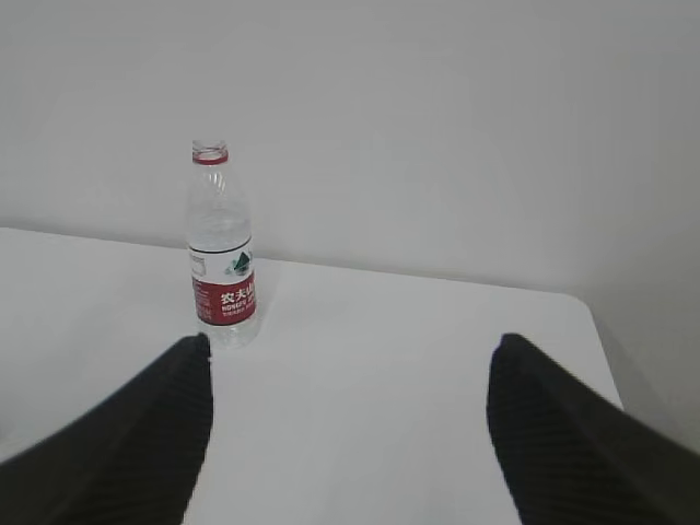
need to line the fingers up with the bottle, which way, left or right? left
What distance along the pointing axis separates the jaws from the bottle (centimetres)? Number only. 36.8
